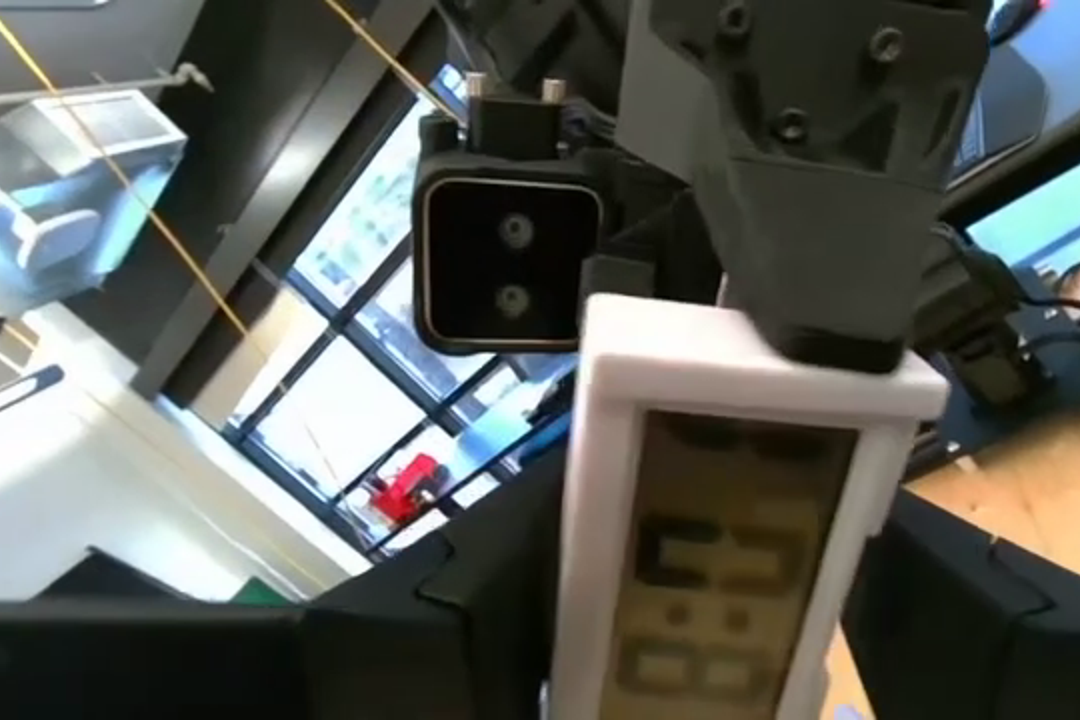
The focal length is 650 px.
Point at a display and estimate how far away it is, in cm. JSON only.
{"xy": [739, 487], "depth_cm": 6.9}
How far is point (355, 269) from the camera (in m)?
3.713
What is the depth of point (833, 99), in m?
0.107
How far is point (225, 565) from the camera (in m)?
4.208
